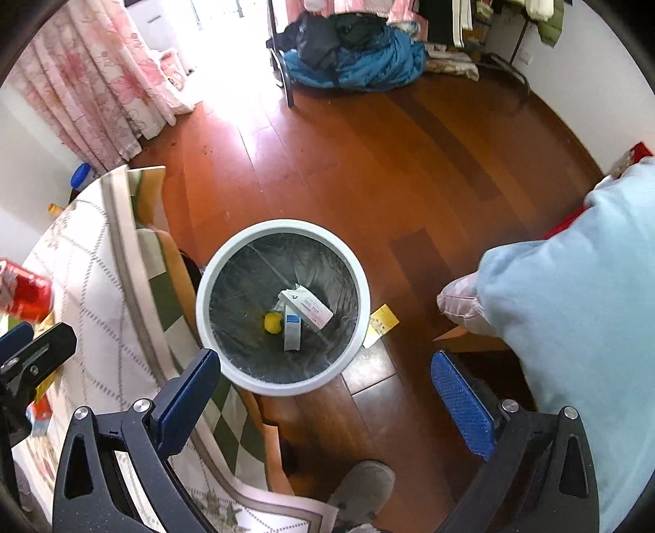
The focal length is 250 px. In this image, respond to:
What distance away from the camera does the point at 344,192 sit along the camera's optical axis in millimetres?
684

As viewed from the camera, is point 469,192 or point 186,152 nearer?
point 469,192

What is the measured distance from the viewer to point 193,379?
0.079 meters

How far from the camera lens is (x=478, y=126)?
0.759 m

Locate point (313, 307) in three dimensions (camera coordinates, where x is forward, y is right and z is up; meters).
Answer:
(0.510, -0.025, -0.058)

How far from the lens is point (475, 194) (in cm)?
66.6

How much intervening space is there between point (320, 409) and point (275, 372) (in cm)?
24.0

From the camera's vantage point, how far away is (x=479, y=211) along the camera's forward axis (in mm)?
650

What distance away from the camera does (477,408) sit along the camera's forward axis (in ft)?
0.209

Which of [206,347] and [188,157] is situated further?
[188,157]

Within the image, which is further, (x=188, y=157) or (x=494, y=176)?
(x=188, y=157)

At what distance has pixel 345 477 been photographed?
0.463 m

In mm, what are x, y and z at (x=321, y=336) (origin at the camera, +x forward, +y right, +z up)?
(529, -10, -121)

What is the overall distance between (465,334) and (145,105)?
4.510 feet

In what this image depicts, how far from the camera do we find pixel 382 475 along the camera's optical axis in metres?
0.432

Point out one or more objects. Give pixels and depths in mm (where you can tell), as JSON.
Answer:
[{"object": "light blue cushion", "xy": [573, 308]}, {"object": "yellow cigarette pack", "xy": [383, 324], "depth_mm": 577}, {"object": "white bin", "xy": [201, 304], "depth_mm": 334}, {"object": "yellow peel", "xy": [272, 323], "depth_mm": 527}]

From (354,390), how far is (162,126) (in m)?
1.330

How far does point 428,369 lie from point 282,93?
1136 millimetres
